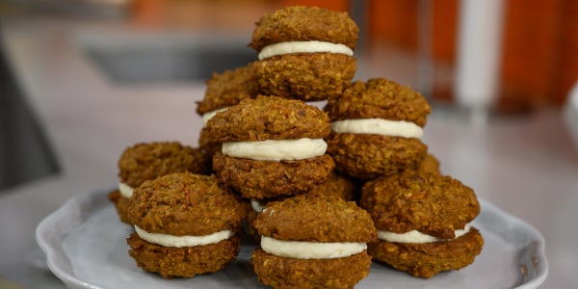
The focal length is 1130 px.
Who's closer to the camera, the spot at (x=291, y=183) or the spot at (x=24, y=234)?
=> spot at (x=291, y=183)
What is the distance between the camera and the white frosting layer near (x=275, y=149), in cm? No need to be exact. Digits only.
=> 67
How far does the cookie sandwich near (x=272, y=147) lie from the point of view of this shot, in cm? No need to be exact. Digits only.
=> 67
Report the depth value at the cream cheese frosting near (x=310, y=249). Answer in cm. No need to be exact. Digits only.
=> 64
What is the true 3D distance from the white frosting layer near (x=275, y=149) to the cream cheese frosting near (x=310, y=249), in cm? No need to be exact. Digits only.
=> 7
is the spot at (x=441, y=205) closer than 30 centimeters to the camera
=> No.
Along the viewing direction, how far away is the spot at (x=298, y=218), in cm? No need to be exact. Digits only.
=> 64
